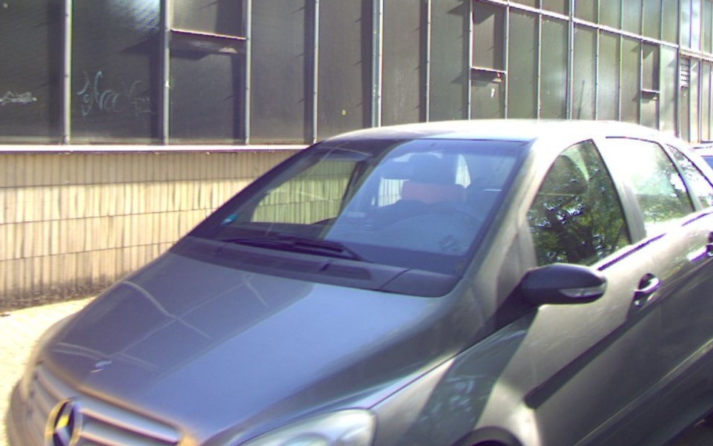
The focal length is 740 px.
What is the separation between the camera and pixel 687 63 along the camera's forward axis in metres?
16.3

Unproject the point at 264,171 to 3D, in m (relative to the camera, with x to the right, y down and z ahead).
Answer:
(-0.45, -0.24, 3.63)

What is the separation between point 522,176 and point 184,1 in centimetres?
428

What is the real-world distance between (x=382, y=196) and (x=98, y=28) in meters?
2.79

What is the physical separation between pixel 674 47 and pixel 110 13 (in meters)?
13.6

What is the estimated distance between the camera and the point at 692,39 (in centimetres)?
1664

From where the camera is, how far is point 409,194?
4281 millimetres

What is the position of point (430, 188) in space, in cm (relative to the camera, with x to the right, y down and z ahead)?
(38, -19, 415)

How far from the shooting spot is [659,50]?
15.1 metres

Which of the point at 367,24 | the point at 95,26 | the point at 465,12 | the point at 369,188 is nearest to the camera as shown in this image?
the point at 369,188

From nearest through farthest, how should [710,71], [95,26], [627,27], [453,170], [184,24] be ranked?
[453,170] < [95,26] < [184,24] < [627,27] < [710,71]

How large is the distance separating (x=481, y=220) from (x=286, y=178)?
126 cm

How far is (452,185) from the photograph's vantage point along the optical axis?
4.09 meters

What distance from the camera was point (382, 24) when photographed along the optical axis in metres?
8.40

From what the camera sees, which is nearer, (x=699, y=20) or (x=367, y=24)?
(x=367, y=24)

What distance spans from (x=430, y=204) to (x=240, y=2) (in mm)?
3490

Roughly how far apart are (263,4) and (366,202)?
3358 mm

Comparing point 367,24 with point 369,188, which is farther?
point 367,24

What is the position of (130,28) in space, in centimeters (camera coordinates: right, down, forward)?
(-184, -153, 575)

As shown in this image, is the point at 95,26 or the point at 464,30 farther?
the point at 464,30

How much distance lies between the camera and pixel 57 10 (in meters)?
5.26

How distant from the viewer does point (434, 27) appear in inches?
366

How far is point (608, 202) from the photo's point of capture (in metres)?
3.49
